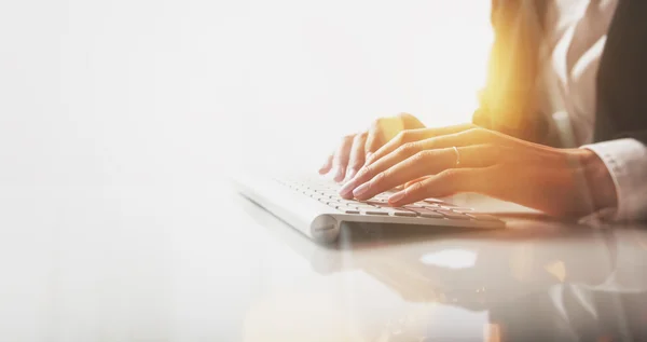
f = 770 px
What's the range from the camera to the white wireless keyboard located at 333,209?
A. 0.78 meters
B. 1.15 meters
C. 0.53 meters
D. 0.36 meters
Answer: C
